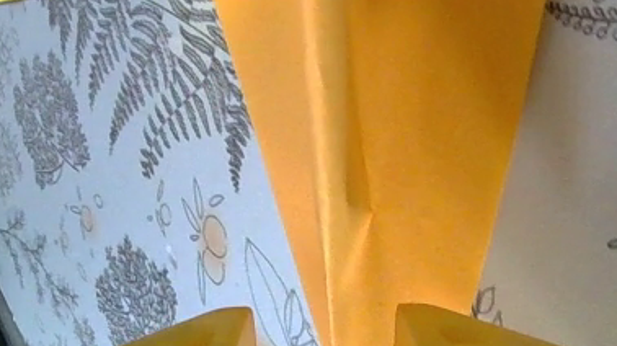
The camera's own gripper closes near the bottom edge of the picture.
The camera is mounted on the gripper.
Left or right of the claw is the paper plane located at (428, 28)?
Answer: right
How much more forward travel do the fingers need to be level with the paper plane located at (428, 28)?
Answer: around 0.025 m
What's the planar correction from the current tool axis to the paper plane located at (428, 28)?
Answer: 0.016 m right, 0.039 m up
